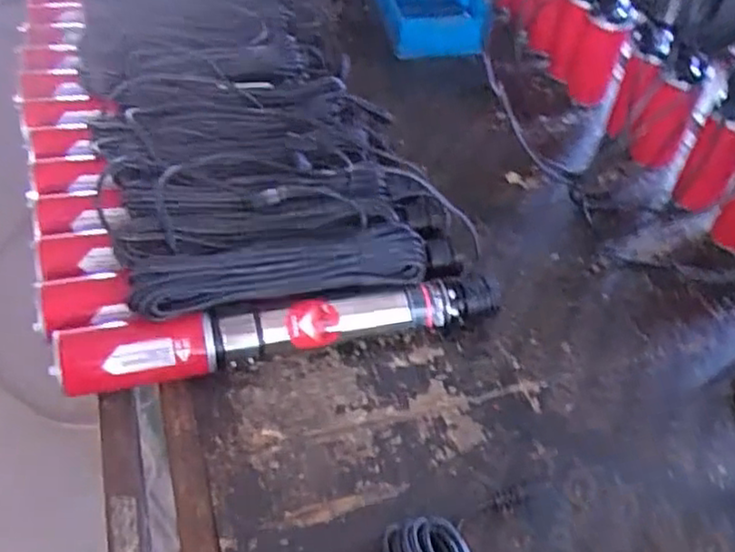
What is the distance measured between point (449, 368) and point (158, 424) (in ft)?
1.132

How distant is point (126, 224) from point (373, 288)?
0.312m

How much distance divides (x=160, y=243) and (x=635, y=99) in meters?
0.829

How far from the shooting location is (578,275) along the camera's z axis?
0.972m

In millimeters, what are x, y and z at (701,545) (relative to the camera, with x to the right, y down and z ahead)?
(350, 282, 706)

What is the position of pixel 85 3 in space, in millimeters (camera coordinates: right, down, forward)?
(-513, -497, 1227)

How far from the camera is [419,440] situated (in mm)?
759

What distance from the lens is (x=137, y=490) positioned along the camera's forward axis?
698 millimetres

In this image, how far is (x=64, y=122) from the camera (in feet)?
3.195

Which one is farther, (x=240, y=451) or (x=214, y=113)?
(x=214, y=113)

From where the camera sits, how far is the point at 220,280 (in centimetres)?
77.0

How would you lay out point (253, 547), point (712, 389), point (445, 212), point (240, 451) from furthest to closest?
point (445, 212)
point (712, 389)
point (240, 451)
point (253, 547)

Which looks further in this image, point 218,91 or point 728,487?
point 218,91

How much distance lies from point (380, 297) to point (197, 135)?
0.348 m

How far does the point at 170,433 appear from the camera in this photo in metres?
0.733

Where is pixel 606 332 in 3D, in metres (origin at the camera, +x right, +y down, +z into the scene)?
(0.321, 0.076, 0.905)

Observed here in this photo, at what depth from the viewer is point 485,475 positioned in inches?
28.95

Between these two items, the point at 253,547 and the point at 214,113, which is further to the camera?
the point at 214,113

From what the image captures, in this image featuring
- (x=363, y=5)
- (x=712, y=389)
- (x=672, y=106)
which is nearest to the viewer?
(x=712, y=389)

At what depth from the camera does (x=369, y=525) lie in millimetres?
683

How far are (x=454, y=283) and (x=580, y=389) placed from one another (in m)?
0.204

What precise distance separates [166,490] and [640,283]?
0.696m

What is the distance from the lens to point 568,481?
2.443 feet
